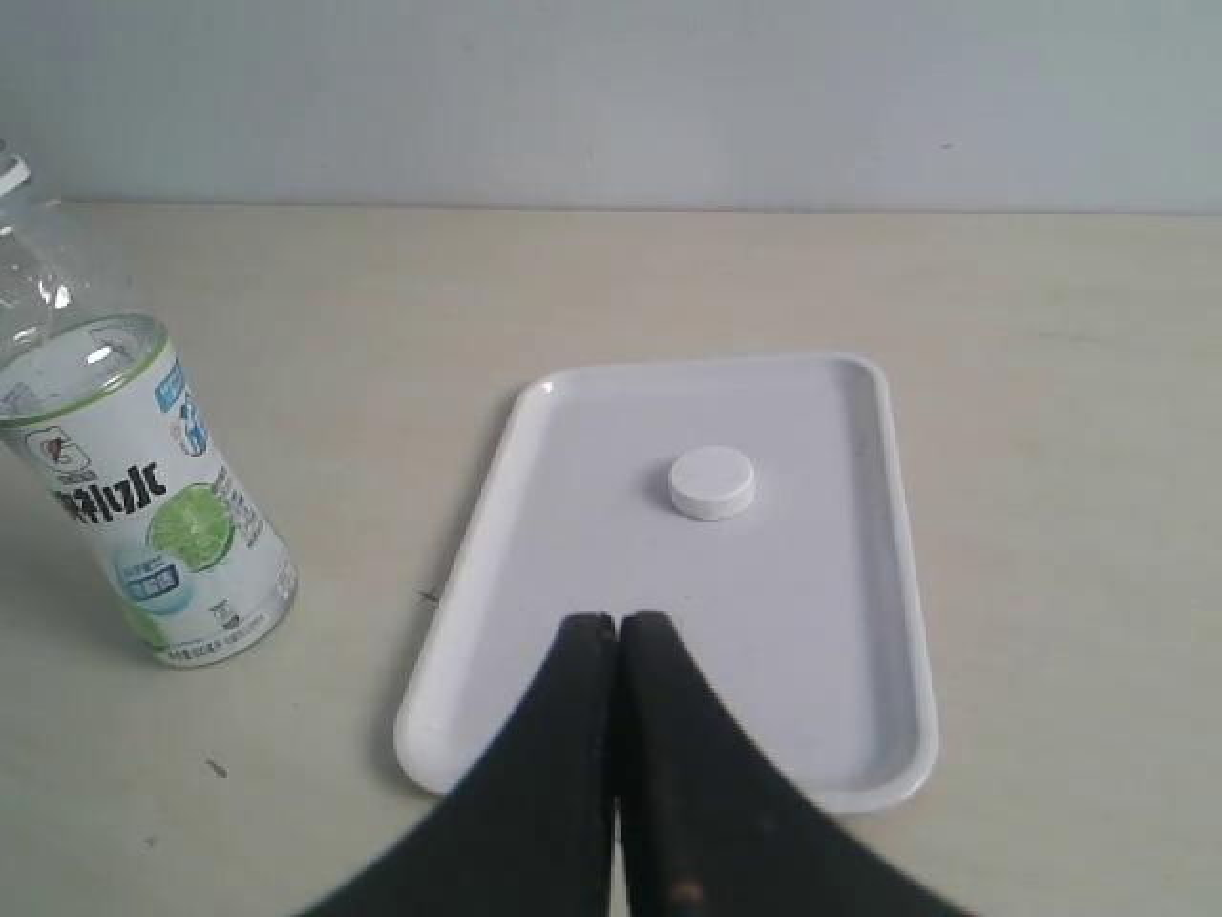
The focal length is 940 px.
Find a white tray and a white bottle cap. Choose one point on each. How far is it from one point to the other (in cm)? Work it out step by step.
White tray: at (791, 597), depth ≈ 39.0 cm
White bottle cap: at (711, 476), depth ≈ 43.7 cm
Gap in the image plane ≈ 5.4 cm
Depth gap = 43.7 - 39.0 = 4.7 cm
Straight-line distance = √(gap in the image plane² + depth gap²) = √(5.4² + 4.7²) = 7.2 cm
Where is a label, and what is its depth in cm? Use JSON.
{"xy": [201, 572], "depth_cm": 38.4}
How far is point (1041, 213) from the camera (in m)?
0.611
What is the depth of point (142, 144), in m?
0.849
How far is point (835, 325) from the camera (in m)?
0.548
